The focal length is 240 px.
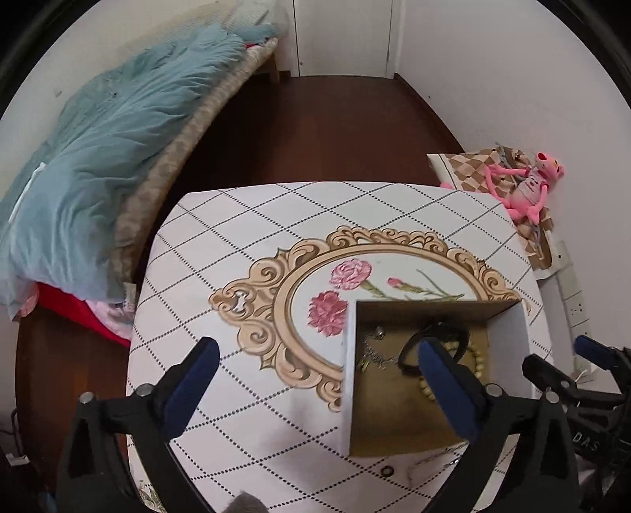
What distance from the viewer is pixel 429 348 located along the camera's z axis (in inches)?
3.88

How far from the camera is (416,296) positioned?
254 millimetres

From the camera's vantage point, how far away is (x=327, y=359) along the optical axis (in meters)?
0.23

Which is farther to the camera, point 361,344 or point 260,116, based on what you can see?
point 260,116

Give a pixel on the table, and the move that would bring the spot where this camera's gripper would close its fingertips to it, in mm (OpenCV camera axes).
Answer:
[245, 245], offset (-90, -63, 162)

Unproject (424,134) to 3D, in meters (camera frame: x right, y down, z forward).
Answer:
(0.631, -0.786, 1.171)

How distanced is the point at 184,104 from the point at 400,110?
1.42 m

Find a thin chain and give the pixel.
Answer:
(434, 460)

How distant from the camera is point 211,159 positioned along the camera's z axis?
3.564 ft

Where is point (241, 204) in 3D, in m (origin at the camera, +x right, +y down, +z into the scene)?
(-0.108, -0.090, 0.325)

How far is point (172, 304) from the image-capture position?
0.26 metres

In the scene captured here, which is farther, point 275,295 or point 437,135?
point 437,135

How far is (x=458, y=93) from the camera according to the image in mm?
861

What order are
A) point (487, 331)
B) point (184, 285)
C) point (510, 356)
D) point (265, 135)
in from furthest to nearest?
point (265, 135) → point (184, 285) → point (487, 331) → point (510, 356)

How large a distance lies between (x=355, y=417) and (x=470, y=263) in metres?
0.23

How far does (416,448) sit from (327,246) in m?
0.23

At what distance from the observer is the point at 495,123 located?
0.66 meters

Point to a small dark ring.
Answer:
(387, 470)

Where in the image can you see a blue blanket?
[99,158]

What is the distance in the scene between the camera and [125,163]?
300 millimetres

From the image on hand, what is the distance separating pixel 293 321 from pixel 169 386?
182 mm

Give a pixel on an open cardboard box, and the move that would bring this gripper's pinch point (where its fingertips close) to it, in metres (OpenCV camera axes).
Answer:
(349, 379), offset (0.023, 0.042, 0.023)
